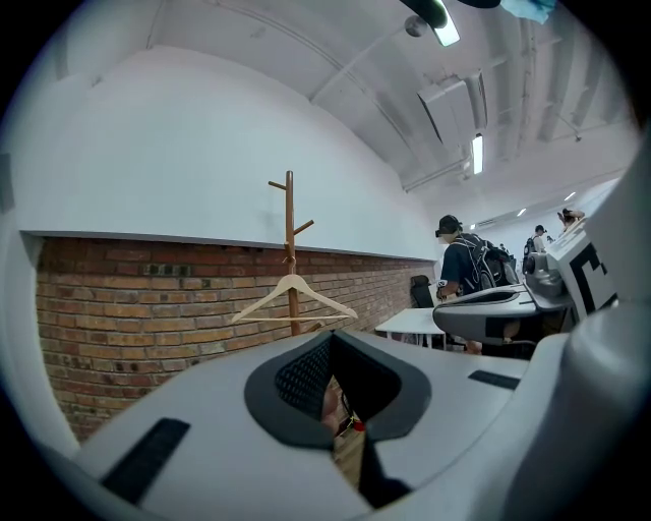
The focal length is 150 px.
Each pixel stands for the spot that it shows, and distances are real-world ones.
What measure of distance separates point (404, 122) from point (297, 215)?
2.281 metres

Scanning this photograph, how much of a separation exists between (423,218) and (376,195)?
85.70 inches

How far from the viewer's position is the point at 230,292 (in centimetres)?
65.0

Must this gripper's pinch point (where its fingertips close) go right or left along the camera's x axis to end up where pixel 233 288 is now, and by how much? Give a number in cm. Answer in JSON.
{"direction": "left", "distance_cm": 45.7}

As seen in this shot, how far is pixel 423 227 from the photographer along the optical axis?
278.5cm

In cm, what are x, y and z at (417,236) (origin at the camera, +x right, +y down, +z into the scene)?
(149.1, -35.5, 231.0)

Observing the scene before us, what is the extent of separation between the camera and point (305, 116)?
3.620 ft

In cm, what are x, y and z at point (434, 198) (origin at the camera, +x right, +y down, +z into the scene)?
(293.9, -161.7, 354.3)

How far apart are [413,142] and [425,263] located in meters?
2.255

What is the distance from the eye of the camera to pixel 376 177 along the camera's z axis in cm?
174.1

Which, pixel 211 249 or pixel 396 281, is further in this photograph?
pixel 396 281

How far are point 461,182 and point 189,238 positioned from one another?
5.100 m

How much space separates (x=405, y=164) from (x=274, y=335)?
3.254 metres

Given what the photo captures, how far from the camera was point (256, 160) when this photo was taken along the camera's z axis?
718 mm

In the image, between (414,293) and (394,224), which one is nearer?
(394,224)

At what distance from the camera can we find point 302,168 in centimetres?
93.0

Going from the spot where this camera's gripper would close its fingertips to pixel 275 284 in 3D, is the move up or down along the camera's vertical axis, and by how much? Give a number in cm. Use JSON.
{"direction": "down", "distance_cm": 9.1}

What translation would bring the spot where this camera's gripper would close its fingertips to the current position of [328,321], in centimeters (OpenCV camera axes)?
(-0.2, 36.3, 86.0)

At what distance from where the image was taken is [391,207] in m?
1.801

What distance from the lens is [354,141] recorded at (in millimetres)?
1624

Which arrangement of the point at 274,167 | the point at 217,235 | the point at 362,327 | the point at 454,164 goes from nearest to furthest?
the point at 217,235, the point at 274,167, the point at 362,327, the point at 454,164

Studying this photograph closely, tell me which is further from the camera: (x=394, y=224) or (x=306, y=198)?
(x=394, y=224)

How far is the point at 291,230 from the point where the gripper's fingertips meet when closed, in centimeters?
51.4

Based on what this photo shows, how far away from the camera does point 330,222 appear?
0.990 m

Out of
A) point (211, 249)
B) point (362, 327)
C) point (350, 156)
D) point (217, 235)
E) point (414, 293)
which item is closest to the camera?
point (217, 235)

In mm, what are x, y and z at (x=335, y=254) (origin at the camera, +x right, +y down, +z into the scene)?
(61, -24, 1161)

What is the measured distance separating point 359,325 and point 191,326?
108.5 cm
